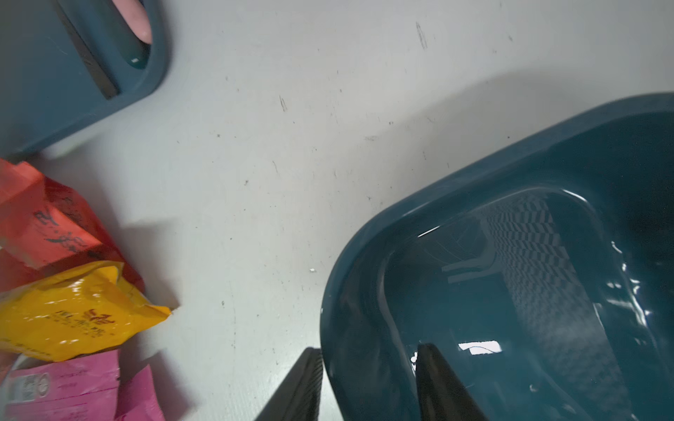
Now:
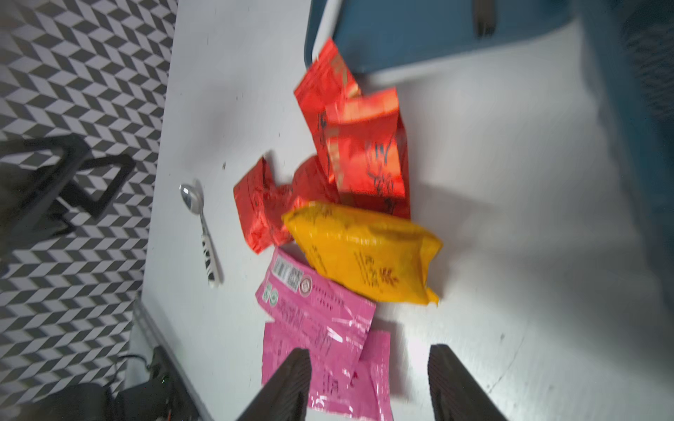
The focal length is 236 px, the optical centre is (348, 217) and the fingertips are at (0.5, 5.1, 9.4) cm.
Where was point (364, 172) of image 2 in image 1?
[45, 242]
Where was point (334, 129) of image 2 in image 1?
out of view
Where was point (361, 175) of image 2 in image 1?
[44, 245]
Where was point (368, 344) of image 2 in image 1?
[130, 389]
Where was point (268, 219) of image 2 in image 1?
out of view
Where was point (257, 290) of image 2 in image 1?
out of view
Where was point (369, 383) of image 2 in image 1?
[147, 419]
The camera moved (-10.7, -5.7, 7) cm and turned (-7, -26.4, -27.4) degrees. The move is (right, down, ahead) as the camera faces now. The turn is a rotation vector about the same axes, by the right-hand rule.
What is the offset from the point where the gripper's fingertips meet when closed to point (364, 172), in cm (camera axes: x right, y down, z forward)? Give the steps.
Same point in image 1: (45, 242)
Lens distortion: small
With the camera's turn undone = (45, 242) rotated by (7, 26.4, 27.4) degrees = (249, 131)
Shift in x = 249 - 364 = -115 px
Pixels from centre = 249 - 348 = -99 px
Depth = (focal length × move right - pixels from centre × move ahead) / shift = (236 × (-10.7) - (-99) × 7) / (-115) = (-2525.2 - (-693)) / (-115) = -1832.2 / (-115) = 15.9 cm
Right of the camera ≈ 1.0 cm
Down from the camera ≈ -2.9 cm
From the fingertips = (right, down, depth) - fingertips = (1.0, -2.9, 15.9) - (0.5, 5.1, 9.4) = (0.5, -8.0, 6.5) cm
Between the fingers? no
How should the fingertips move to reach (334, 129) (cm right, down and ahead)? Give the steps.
Same point in image 1: out of view, so can't triangulate
Depth by eye ≈ 16.5 cm
Right of the camera ≈ -1.0 cm
Down from the camera ≈ -5.8 cm
From the fingertips = (right, down, depth) - fingertips = (-1.0, -5.8, 16.5) - (0.5, 5.1, 9.4) = (-1.5, -10.9, 7.1) cm
Between the fingers? no
